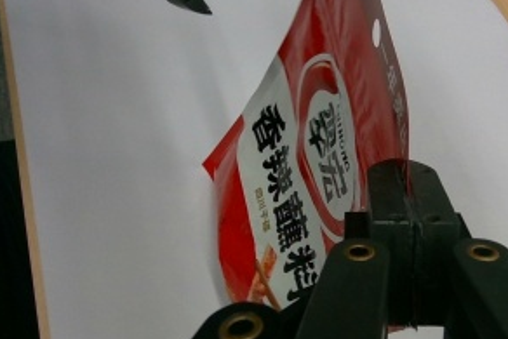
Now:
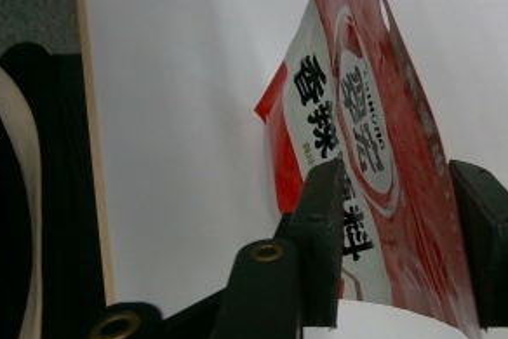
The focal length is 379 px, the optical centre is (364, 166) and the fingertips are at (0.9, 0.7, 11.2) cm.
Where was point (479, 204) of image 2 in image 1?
[410, 204]
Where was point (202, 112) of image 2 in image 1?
[146, 174]
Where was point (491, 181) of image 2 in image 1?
[432, 181]
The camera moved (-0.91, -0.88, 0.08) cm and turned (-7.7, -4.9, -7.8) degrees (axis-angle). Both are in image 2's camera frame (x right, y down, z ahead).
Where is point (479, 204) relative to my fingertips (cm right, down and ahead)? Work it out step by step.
Same point in image 1: (410, 204)
Lens distortion: small
Corrected for the turn = (410, 204) rotated by (7.7, 4.9, 7.8) degrees = (441, 161)
Parallax in y = 161 - 204 = -43 px
Pixels from centre = 161 - 166 = -5 px
Depth = (focal length * move down - pixels from centre * move ahead) / parallax = (379 * (-0.88) - (-5) * 0.08) / (-43) = (-333.52 - (-0.4)) / (-43) = -333.12 / (-43) = 7.7 cm
Right of the camera = (x - centre x) * depth / focal length = (479 - 364) * 7.7 / 379 = 2.3 cm
Down from the camera = (y - centre y) * depth / focal length = (204 - 166) * 7.7 / 379 = 0.8 cm
From the fingertips = (right, down, depth) - fingertips = (2.3, 0.8, 7.7) - (0.9, 0.7, 11.2) = (1.4, 0.1, -3.5) cm
If I closed now, would that point be between the fingertips? maybe
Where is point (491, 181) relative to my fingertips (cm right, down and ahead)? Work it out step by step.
Same point in image 1: (432, 181)
Lens distortion: small
Corrected for the turn = (432, 181) rotated by (7.7, 4.9, 7.8) degrees = (467, 141)
Parallax in y = 141 - 181 = -40 px
Pixels from centre = 141 - 166 = -25 px
Depth = (focal length * move down - pixels from centre * move ahead) / parallax = (379 * (-0.88) - (-25) * 0.08) / (-40) = (-333.52 - (-2)) / (-40) = -331.52 / (-40) = 8.3 cm
Right of the camera = (x - centre x) * depth / focal length = (491 - 364) * 8.3 / 379 = 2.8 cm
Down from the camera = (y - centre y) * depth / focal length = (181 - 166) * 8.3 / 379 = 0.3 cm
From the fingertips = (right, down, depth) - fingertips = (2.8, 0.3, 8.3) - (0.9, 0.7, 11.2) = (1.9, -0.4, -2.9) cm
If I closed now, would that point be between the fingertips? maybe
